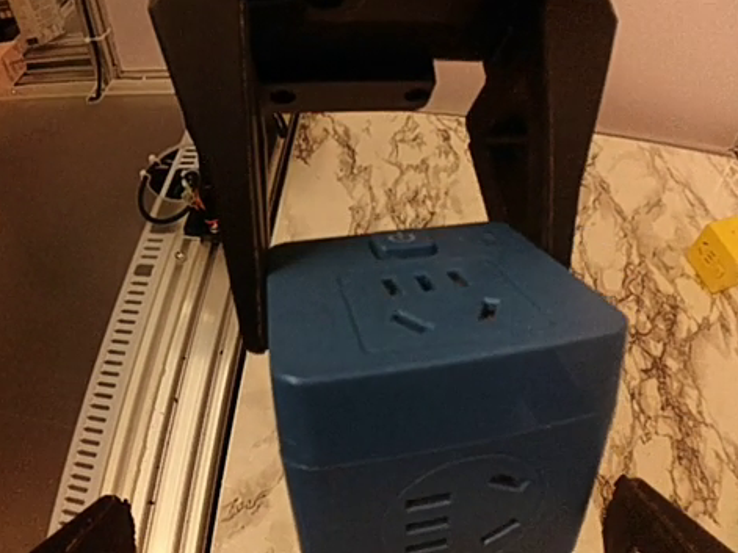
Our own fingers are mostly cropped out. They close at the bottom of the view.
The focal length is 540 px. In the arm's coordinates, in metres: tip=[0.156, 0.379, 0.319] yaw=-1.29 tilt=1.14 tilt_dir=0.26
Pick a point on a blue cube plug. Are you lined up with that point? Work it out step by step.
Blue cube plug: pixel (445, 364)
Going straight down, the gripper lands at: (364, 532)
Error right in the image ≈ 0.009 m
Error up in the image ≈ 0.016 m
Image right, in the arm's axes = (cos(yaw), sin(yaw)) = (cos(-1.29), sin(-1.29)) = (0.277, -0.961)
Image up, in the arm's axes = (-sin(yaw), cos(yaw)) = (0.961, 0.277)
Move = error right × image right + error up × image up = 0.009 × (0.277, -0.961) + 0.016 × (0.961, 0.277) = (0.018, -0.004) m
Goal = tip + move = (0.156, 0.379) + (0.018, -0.004) = (0.174, 0.375) m
Length of the move = √(0.018² + (-0.004)²) = 0.018 m
Lined up (within 0.02 m)? 0.018 < 0.02, so yes
